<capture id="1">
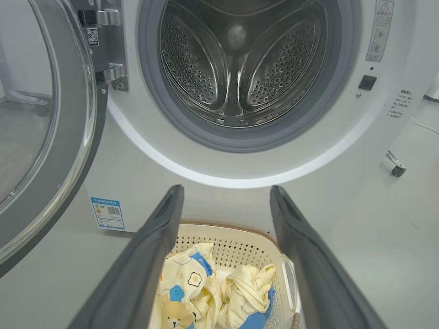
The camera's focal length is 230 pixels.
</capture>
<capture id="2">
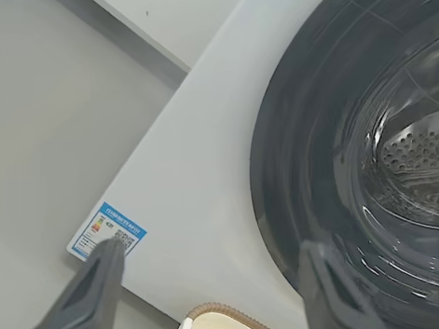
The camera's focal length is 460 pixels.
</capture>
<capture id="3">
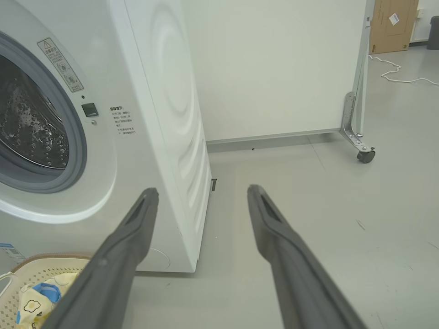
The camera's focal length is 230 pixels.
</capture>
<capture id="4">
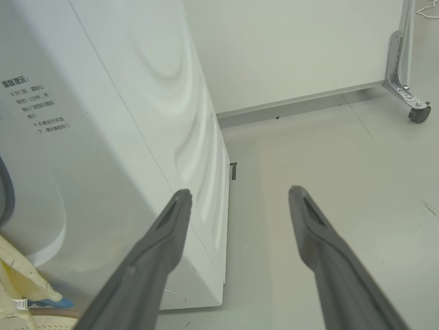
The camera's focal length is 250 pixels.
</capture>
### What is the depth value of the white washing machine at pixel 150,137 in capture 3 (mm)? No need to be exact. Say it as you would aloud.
Three hundred sixty-three millimetres

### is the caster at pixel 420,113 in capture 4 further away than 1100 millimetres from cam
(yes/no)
No

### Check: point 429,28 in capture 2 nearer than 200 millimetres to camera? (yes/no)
No

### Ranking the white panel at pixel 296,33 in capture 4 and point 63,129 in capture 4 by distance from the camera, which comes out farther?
The white panel at pixel 296,33 in capture 4

